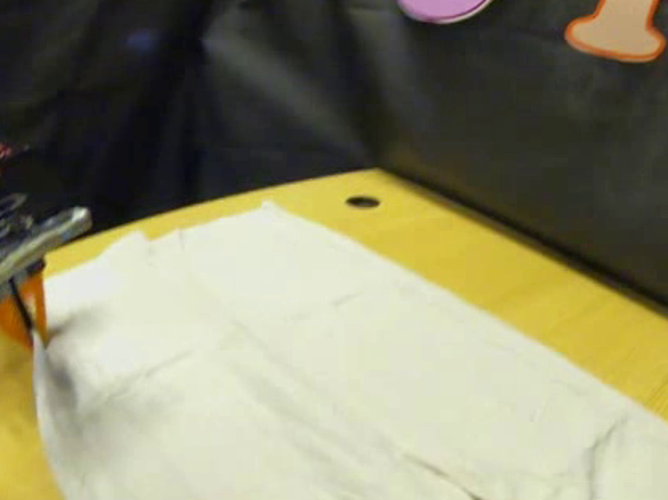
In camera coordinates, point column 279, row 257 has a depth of 65.0 cm.
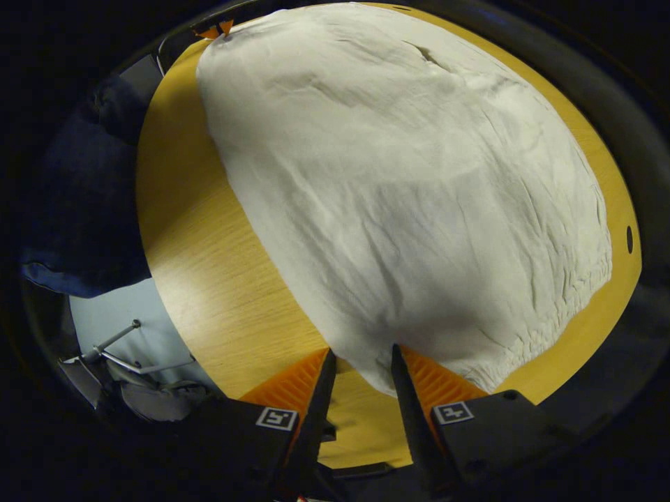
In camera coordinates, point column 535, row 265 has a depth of 12.0 cm.
